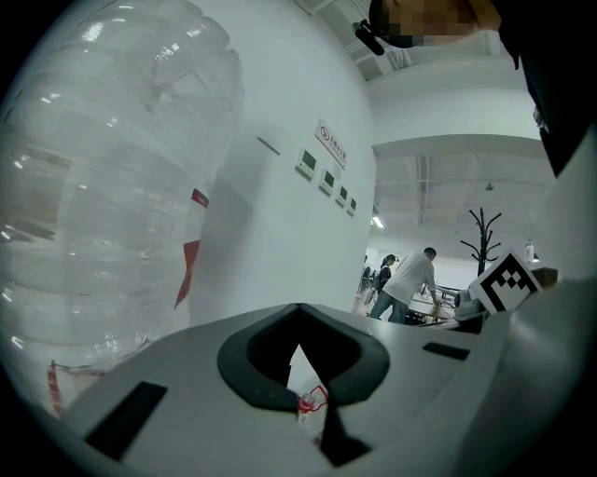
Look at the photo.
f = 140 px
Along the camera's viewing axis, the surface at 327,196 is 22.4 inches out.
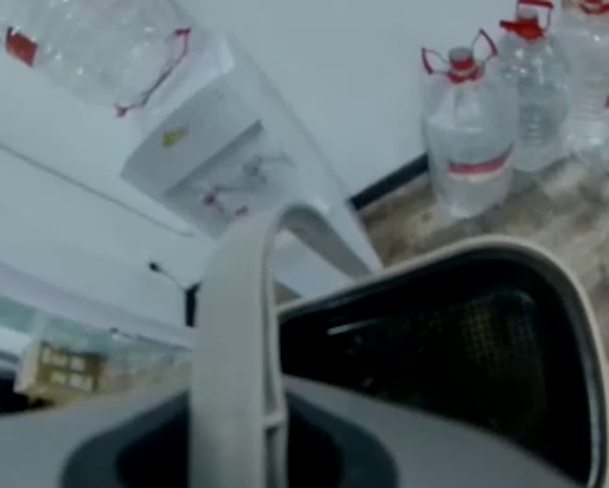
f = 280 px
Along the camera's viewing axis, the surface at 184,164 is 17.1 inches out.
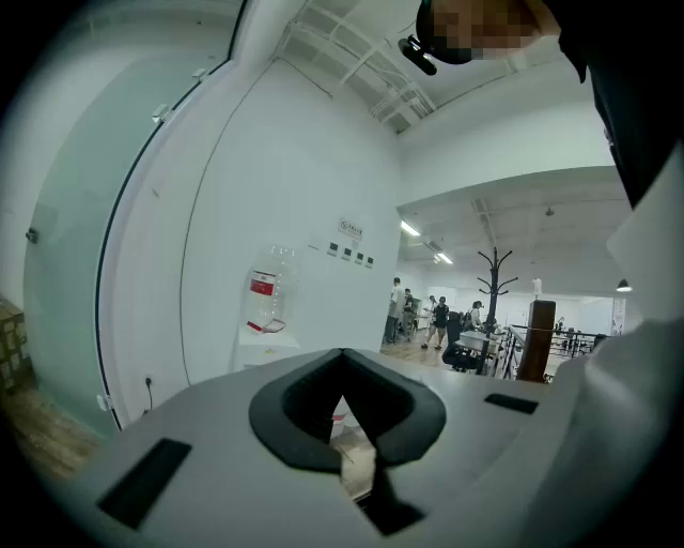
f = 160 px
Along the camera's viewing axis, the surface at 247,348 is 23.3 inches out.
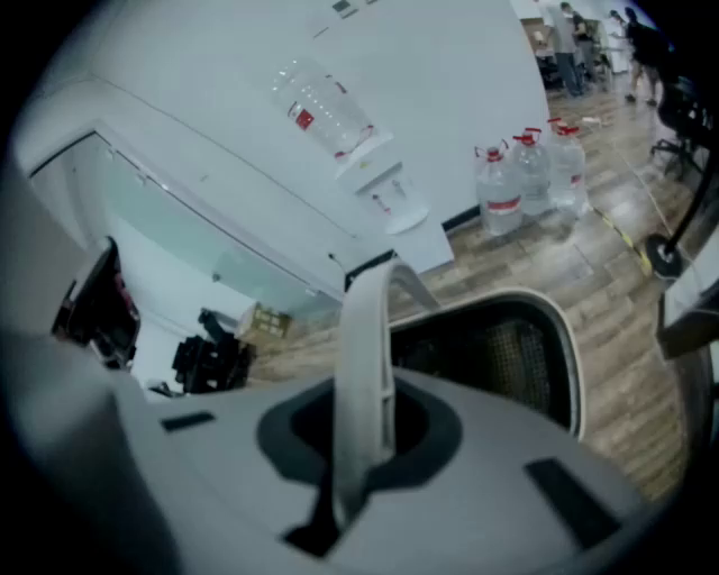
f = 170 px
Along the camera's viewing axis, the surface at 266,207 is 38.1 inches out.
